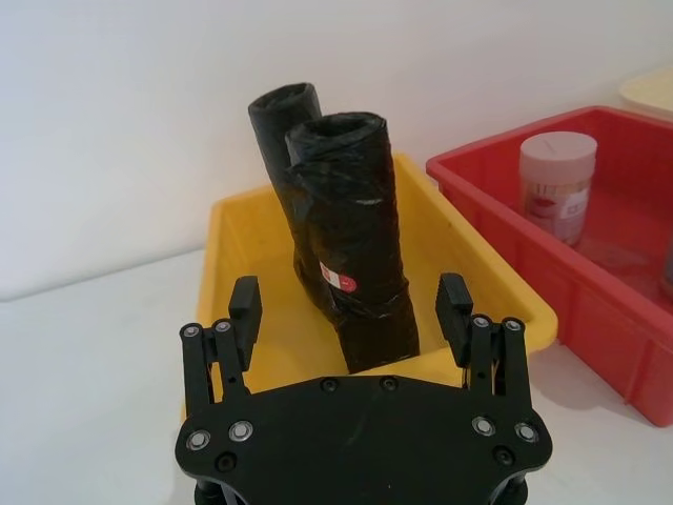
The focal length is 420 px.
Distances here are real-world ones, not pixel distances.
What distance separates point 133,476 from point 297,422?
212mm

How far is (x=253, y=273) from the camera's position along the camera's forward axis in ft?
1.31

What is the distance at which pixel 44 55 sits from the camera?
0.958 ft

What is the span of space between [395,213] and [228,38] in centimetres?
22.6

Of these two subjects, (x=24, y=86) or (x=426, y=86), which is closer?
(x=24, y=86)

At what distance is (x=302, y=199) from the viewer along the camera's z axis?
18.1cm

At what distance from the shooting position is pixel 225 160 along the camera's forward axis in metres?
0.37

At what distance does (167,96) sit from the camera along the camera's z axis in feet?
1.08

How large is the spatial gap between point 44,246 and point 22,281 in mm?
46

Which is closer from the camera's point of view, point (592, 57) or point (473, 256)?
point (473, 256)

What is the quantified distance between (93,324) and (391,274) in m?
0.31

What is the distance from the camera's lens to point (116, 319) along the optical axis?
1.245 feet

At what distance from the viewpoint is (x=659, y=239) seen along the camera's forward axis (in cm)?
32.9

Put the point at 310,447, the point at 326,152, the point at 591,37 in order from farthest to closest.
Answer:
the point at 591,37 → the point at 326,152 → the point at 310,447

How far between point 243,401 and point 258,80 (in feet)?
0.98

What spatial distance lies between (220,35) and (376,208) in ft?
0.76

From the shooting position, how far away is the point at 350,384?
11.7 cm

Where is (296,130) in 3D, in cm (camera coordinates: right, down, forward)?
(-1.8, -5.6, 18.7)

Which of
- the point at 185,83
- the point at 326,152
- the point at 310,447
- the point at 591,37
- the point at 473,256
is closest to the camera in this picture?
the point at 310,447

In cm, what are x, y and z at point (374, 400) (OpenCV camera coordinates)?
(1.1, 3.9, 11.2)

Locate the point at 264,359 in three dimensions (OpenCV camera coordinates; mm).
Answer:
(-53, 79, 310)

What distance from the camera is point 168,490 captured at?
0.804ft

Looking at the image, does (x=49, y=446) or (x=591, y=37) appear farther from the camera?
(x=591, y=37)
